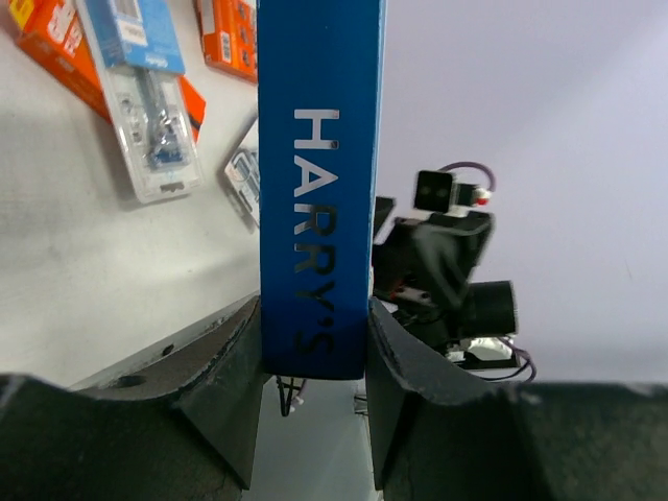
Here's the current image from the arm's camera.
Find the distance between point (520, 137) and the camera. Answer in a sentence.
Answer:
I'd estimate 75.5 centimetres.
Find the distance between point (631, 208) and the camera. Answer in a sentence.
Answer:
I'd estimate 72.3 centimetres.
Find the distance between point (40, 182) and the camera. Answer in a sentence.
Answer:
I'd estimate 30.9 centimetres.
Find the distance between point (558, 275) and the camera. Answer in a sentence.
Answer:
I'd estimate 78.1 centimetres.
